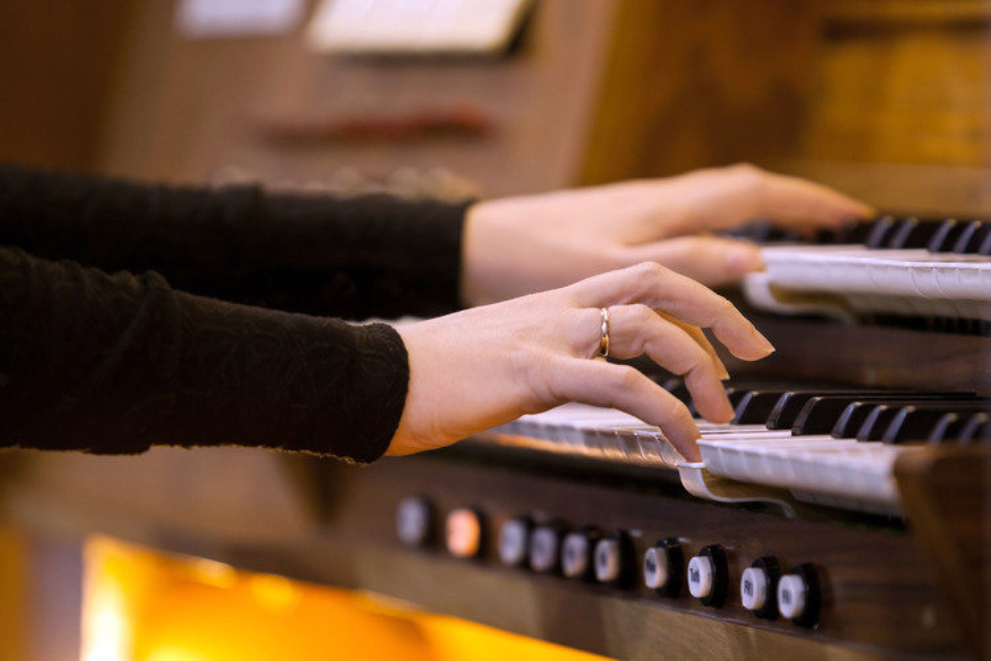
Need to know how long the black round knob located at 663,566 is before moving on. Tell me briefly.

At its longest, the black round knob located at 663,566 measures roughly 2.6 cm.

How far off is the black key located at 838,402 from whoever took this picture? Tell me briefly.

The estimated depth of the black key located at 838,402 from the camera is 77.4 cm.

